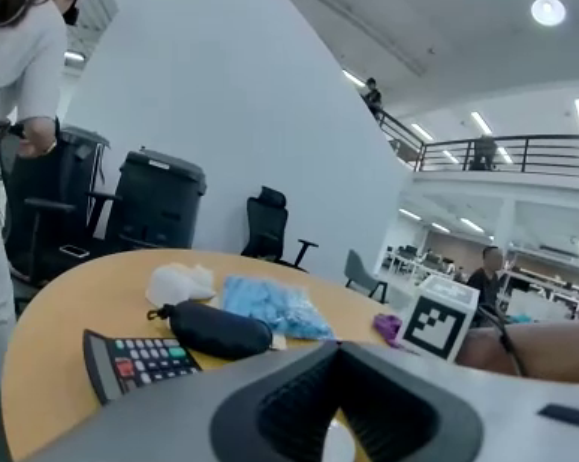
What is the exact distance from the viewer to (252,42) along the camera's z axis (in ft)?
6.276

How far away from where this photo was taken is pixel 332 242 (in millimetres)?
2903

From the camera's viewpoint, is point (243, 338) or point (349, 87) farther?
point (349, 87)

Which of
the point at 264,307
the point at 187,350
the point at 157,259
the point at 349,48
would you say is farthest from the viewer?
the point at 349,48

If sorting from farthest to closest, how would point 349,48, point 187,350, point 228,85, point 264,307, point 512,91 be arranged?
point 349,48, point 512,91, point 228,85, point 264,307, point 187,350

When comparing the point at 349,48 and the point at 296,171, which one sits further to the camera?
the point at 349,48

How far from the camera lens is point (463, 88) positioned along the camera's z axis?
10.143ft

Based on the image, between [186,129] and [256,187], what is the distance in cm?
85.1

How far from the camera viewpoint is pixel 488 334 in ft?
0.522

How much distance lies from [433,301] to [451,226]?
551.9 cm

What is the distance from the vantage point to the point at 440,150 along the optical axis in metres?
3.994

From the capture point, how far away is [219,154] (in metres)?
2.078

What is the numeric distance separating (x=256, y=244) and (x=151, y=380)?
6.081ft

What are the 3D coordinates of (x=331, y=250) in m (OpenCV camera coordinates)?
(0.541, 0.257, 2.912)

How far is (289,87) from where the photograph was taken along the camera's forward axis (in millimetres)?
2196

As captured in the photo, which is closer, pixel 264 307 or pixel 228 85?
pixel 264 307

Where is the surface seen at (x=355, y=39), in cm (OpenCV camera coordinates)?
(114.0, -393.4, 364.5)

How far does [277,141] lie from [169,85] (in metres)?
1.139

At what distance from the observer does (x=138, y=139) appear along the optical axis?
1753mm

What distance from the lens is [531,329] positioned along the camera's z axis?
0.428 ft

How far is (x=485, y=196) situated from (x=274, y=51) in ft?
12.514

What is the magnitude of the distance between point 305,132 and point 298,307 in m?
2.284

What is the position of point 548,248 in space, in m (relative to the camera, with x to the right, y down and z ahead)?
(5.011, 0.370, 2.641)
